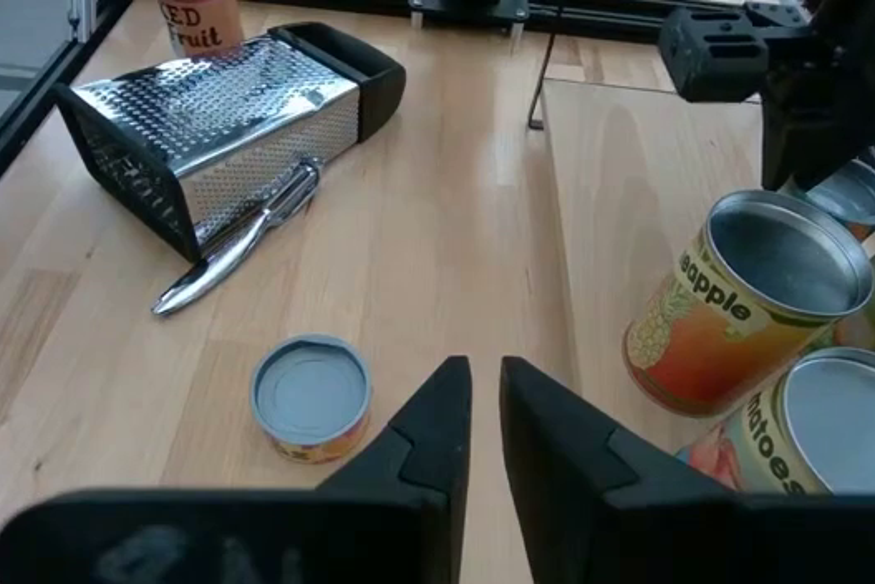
Hooking the grater and towing it leftward across the picture would take it which way, away from the centre or toward the centre?
A) away from the centre
B) toward the centre
Answer: A
Which way should the grater slide to reach the nearer side edge of the photo, right or left?
A) right
B) left
Answer: B
